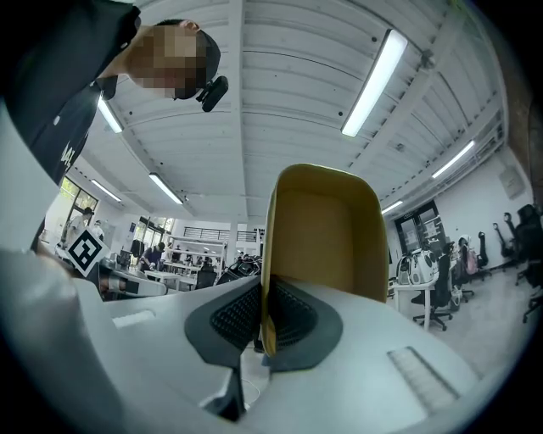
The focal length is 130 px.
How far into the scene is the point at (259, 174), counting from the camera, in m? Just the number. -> 2.441
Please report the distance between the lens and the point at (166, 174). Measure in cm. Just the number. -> 232.0
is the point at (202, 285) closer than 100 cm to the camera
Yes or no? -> no
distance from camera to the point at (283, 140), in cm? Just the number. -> 172.6
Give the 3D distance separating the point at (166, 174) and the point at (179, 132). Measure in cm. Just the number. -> 127.7
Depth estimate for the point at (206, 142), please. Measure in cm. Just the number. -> 173.9
